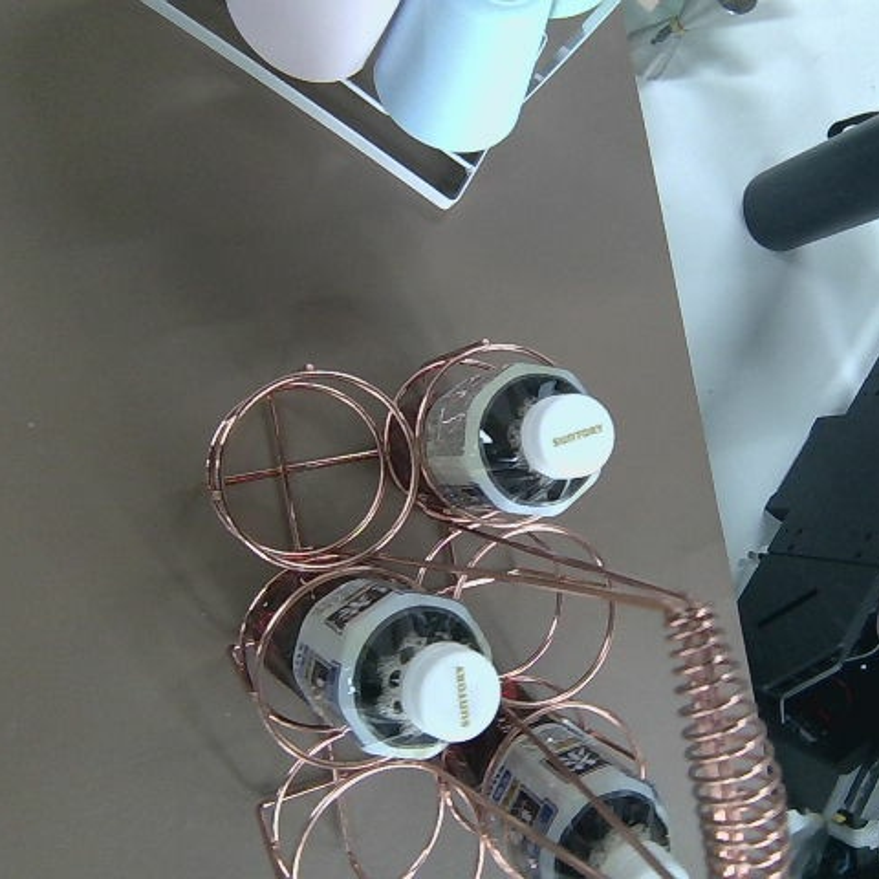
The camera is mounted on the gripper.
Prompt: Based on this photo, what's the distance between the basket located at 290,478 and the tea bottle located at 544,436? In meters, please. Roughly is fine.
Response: 0.18 meters.

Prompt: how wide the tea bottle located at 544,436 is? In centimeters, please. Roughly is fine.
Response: 7 centimeters.

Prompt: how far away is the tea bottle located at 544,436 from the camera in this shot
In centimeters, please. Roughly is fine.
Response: 36 centimeters.

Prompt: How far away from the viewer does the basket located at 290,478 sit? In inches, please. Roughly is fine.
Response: 19 inches.

